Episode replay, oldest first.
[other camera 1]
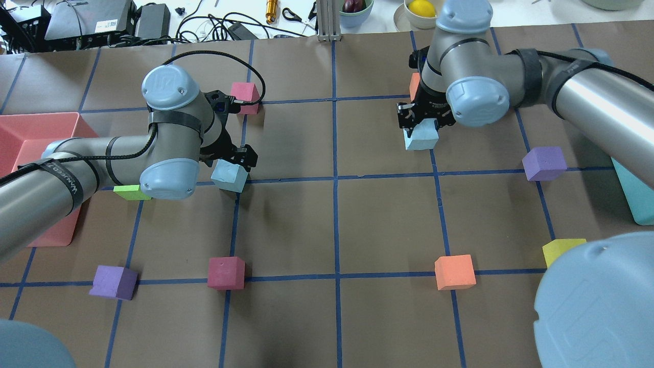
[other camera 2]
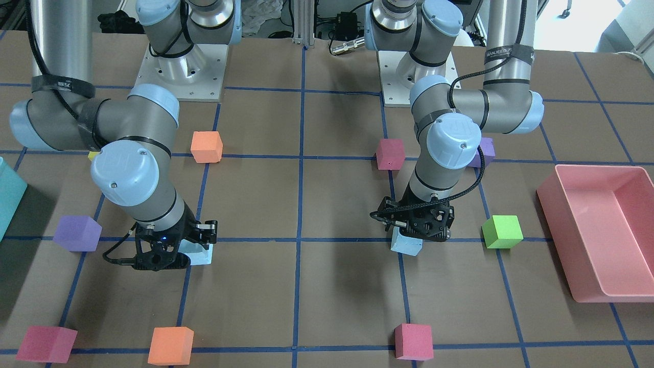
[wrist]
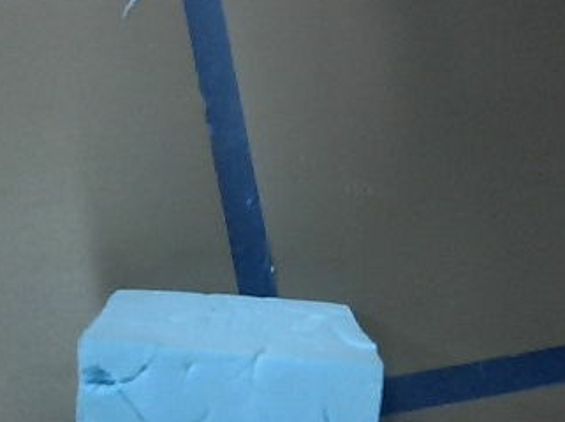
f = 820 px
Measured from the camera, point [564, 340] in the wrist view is 22.0 cm away.
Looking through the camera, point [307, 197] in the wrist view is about 21.3 cm away.
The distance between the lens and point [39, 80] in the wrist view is 20.7 cm.
